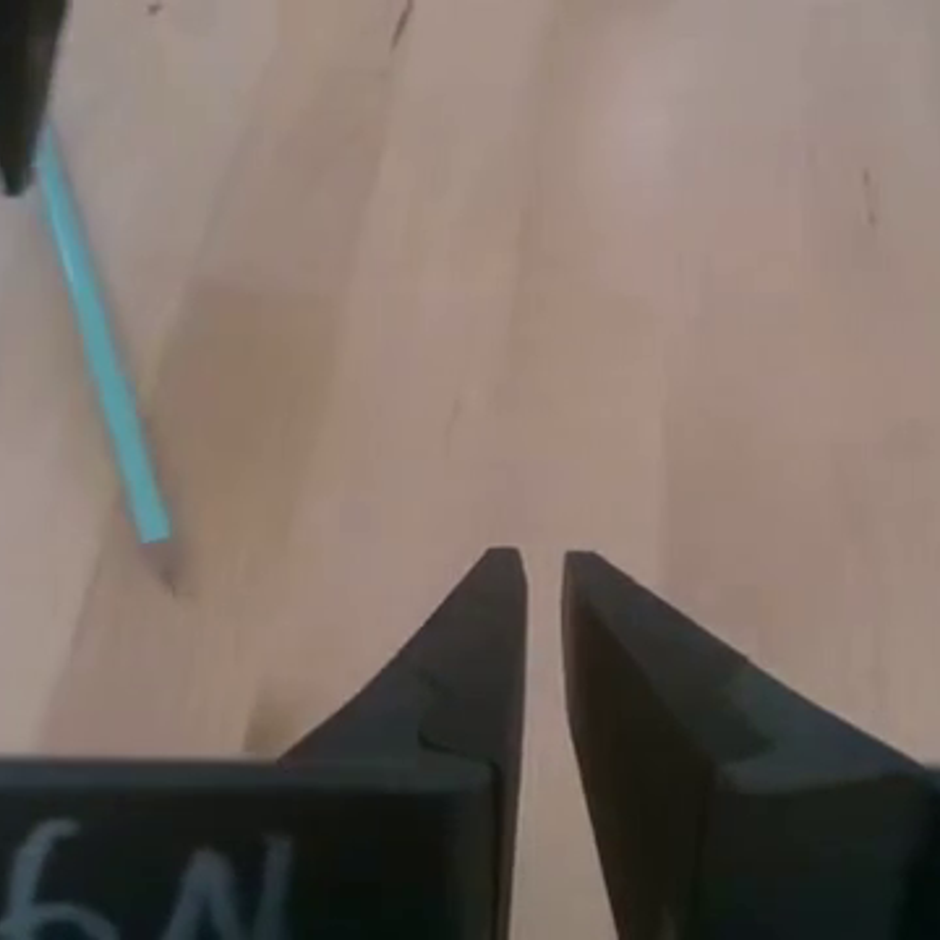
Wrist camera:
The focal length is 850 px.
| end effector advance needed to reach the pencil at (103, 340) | 5.2 inches |
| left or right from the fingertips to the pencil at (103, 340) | Left |
